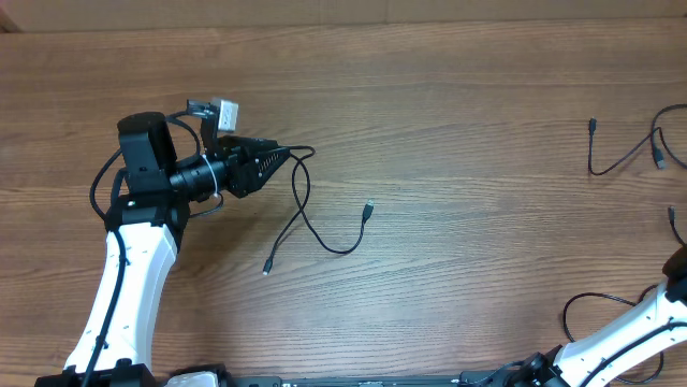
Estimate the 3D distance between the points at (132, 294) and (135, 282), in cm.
1.4
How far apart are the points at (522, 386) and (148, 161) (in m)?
0.618
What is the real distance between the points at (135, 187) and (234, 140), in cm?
16.3
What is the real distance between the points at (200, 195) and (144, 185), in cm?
7.8
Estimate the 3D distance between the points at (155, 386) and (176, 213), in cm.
20.7
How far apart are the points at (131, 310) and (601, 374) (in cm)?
57.6
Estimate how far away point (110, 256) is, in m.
0.511
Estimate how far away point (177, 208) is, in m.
0.576
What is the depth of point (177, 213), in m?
0.574
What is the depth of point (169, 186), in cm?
60.5
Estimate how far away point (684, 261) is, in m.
0.536
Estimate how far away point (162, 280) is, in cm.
53.4
